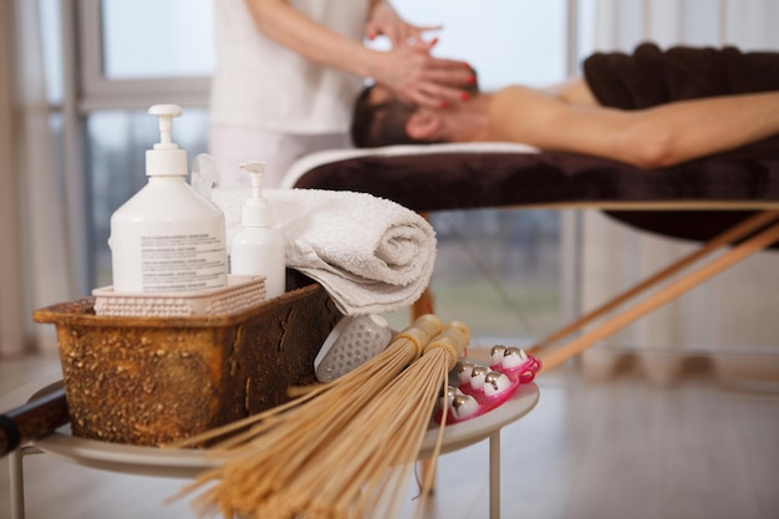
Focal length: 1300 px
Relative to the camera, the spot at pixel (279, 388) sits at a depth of 135.6 centimetres.
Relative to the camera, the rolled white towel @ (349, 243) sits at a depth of 142.9 centimetres.
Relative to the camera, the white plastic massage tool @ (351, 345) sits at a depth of 146.4 centimetres.
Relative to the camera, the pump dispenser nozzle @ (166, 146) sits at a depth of 125.8 centimetres.
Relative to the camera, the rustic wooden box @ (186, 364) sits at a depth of 121.3 centimetres.
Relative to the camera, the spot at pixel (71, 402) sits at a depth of 124.9 centimetres.
